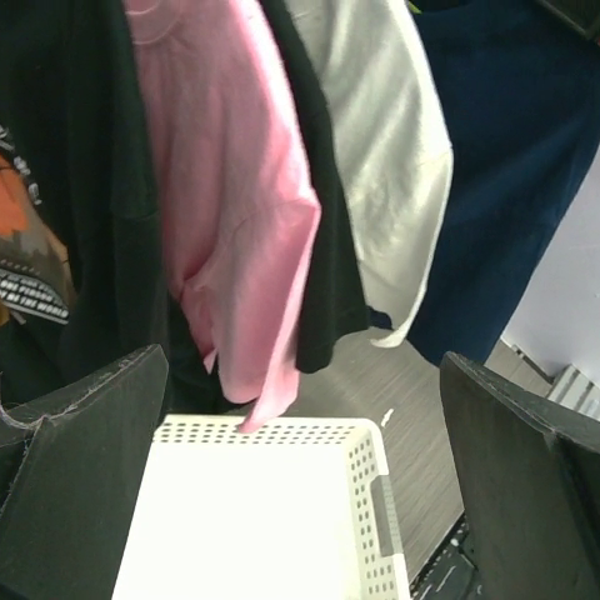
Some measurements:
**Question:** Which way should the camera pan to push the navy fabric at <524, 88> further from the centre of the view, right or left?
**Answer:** Left

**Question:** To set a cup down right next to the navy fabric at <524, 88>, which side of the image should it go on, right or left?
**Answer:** Right

